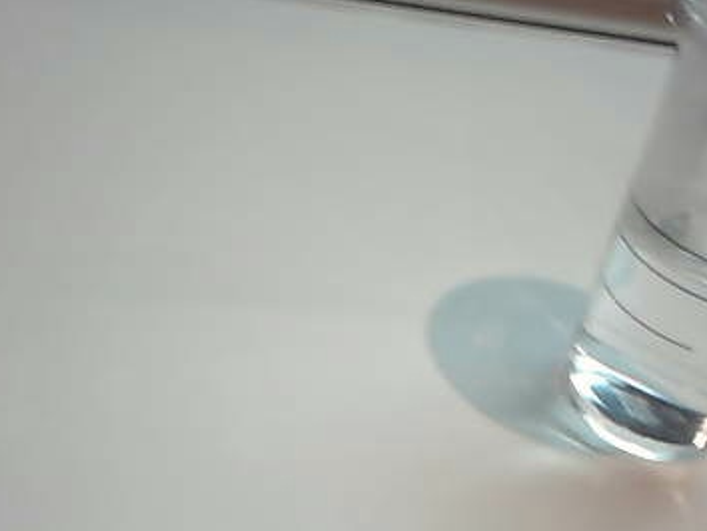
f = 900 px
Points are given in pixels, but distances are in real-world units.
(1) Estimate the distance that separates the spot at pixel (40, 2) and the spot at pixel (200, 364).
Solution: 31.0 centimetres
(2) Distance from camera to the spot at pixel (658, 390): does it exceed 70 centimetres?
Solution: nope
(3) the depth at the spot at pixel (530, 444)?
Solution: 31.3 centimetres
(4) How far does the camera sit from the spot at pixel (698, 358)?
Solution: 29.1 centimetres
